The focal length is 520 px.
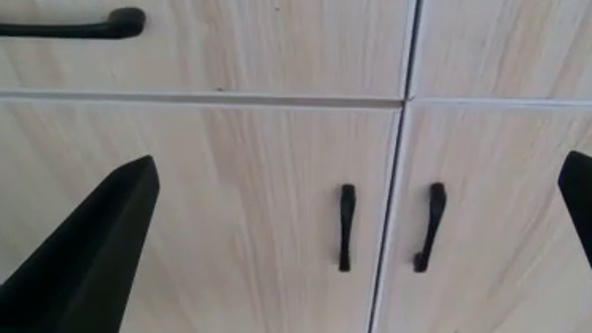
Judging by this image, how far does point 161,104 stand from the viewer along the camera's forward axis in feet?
1.305

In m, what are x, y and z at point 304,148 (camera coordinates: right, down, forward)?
(0.007, -0.015, 0.438)

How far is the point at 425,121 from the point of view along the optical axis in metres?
0.404

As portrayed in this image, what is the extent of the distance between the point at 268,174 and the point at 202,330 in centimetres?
40.6

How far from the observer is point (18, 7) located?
1.077ft

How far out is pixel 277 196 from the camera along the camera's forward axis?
50.0 cm

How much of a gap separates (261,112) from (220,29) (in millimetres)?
83

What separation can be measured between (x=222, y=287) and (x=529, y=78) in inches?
17.61

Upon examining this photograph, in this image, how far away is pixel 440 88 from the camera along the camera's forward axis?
14.73 inches

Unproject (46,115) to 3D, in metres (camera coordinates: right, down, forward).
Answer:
(-0.194, -0.040, 0.416)

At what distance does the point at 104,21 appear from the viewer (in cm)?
33.3

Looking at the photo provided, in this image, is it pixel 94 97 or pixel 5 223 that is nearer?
pixel 94 97

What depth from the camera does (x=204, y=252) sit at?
23.26 inches

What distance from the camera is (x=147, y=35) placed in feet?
1.120

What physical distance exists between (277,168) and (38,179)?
226 mm

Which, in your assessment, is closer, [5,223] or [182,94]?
[182,94]
